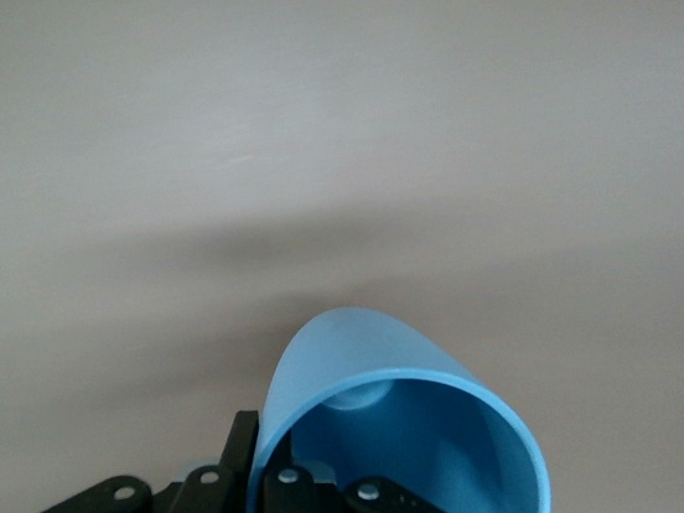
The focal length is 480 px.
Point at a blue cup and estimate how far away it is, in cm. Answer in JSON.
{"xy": [371, 402], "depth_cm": 23.4}
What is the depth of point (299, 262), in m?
0.321
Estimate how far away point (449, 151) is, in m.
0.308
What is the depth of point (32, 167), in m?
0.305
